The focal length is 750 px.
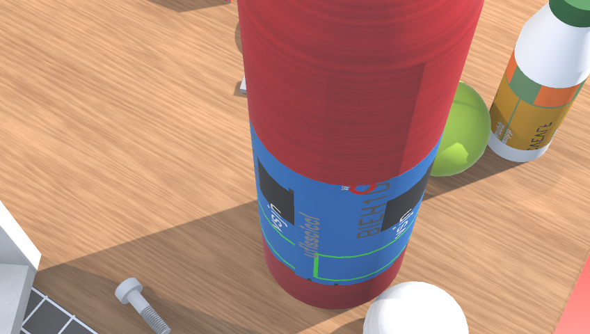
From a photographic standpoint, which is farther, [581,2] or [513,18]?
[513,18]

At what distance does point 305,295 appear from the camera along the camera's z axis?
0.43 metres

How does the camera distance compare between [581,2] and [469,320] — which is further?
[469,320]

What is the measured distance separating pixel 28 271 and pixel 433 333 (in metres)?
0.24

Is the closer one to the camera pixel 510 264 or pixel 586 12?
pixel 586 12

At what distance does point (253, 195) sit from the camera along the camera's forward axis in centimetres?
47.9

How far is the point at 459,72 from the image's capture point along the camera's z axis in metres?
0.28

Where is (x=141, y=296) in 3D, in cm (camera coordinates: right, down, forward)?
(-9.0, 7.5, 43.6)

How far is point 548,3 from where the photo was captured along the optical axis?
399 millimetres

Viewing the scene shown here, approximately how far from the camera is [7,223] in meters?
0.41

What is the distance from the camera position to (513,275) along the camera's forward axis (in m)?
0.45

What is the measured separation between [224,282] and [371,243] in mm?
123

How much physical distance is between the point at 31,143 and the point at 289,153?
26.5 centimetres

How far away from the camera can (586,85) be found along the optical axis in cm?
52.1

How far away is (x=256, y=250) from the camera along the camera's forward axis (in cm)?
46.0

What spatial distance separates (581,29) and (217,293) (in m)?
0.25

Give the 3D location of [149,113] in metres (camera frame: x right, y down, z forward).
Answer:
(-0.100, -0.037, 0.511)
